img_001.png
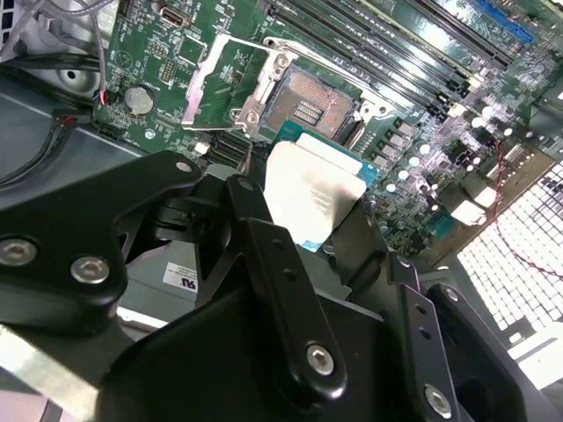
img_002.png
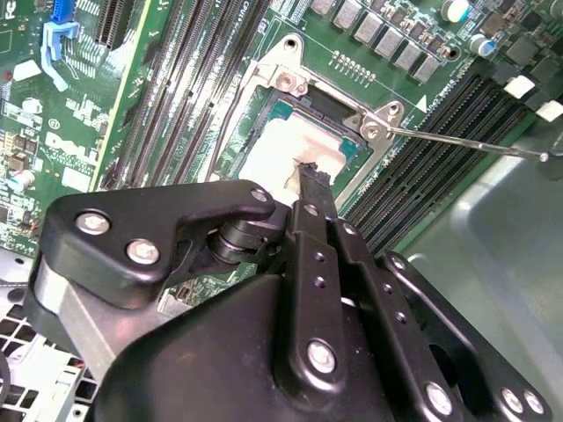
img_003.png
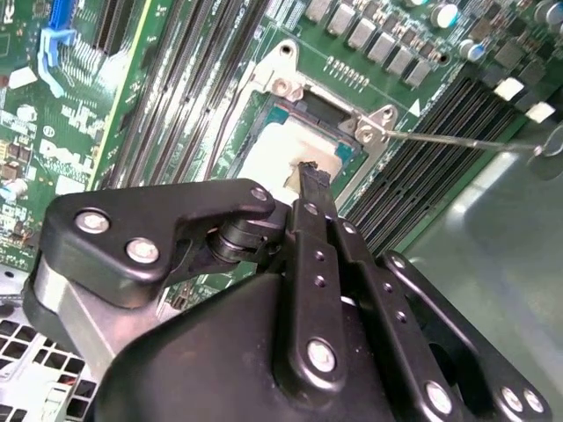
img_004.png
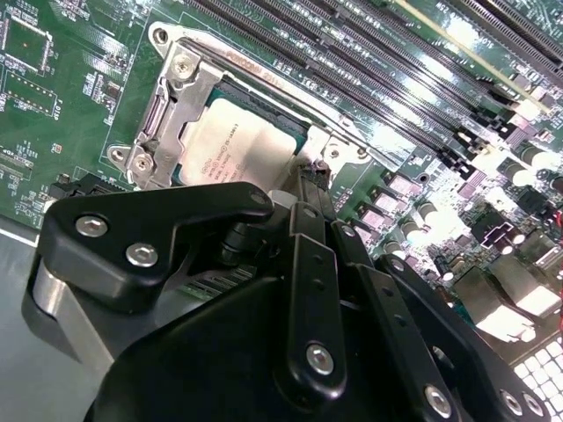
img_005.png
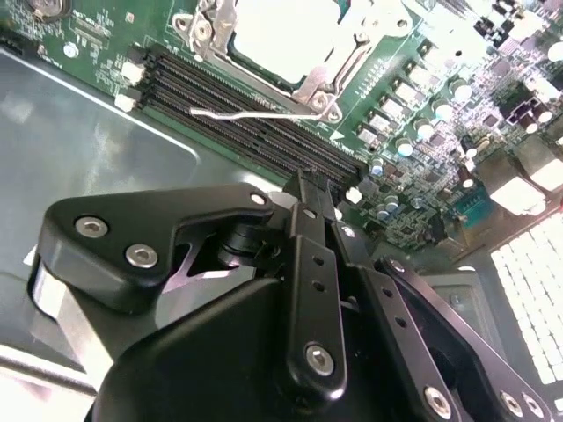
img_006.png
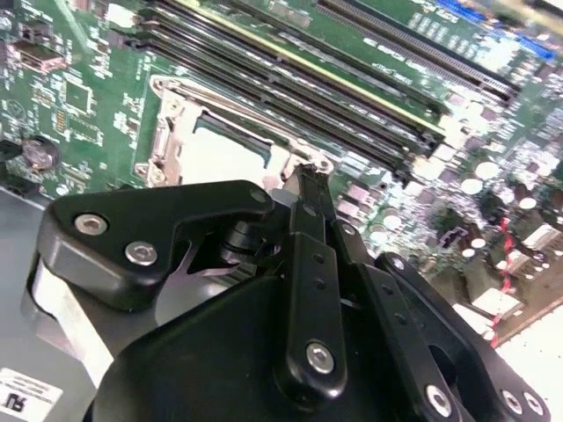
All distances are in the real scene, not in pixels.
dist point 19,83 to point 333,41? 17.8 cm
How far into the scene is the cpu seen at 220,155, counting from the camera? 18.2 cm
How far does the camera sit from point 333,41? 14.8 cm
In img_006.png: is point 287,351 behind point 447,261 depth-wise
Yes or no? no
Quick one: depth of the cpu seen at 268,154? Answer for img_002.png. 16.7 cm
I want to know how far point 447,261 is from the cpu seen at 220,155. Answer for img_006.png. 13.8 cm
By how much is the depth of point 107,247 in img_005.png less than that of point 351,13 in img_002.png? 6.2 cm
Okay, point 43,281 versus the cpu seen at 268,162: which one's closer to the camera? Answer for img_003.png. point 43,281
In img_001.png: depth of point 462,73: 23.9 cm
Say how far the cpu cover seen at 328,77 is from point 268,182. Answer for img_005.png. 8.3 cm
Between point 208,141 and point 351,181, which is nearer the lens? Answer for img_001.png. point 351,181
